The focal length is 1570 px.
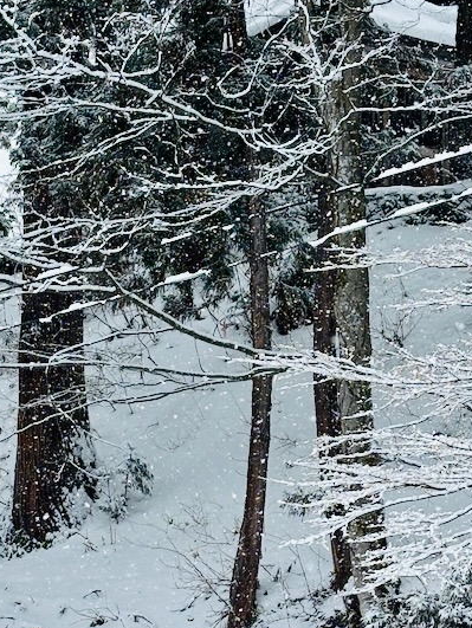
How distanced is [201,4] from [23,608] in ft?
26.0

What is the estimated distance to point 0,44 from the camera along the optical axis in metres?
16.5

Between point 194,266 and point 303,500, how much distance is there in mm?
3380

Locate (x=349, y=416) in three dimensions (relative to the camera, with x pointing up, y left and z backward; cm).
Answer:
(-101, -111, -1540)

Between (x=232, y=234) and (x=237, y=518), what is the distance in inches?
169

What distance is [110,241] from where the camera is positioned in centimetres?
1945

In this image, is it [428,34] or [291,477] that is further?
[428,34]

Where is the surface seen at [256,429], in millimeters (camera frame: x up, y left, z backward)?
(-1380, -241, -18718)

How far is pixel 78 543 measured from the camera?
21867 mm

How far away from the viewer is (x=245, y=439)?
78.3 feet

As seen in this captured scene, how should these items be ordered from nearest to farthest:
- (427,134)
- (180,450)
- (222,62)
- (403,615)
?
(403,615), (222,62), (180,450), (427,134)

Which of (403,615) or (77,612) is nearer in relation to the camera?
(403,615)

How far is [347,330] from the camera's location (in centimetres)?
1618

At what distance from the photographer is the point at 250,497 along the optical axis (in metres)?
18.4

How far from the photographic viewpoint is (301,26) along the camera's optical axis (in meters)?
16.4

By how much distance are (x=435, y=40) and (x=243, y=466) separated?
1394 centimetres

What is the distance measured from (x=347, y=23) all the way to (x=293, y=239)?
184 inches

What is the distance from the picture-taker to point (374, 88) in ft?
63.1

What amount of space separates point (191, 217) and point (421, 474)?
7020 millimetres

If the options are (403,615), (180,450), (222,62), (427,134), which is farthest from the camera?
(427,134)

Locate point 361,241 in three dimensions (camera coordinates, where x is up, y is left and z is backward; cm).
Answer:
(74, -131, -1666)

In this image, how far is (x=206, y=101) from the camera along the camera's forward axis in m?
18.4

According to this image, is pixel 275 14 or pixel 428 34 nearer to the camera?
pixel 275 14
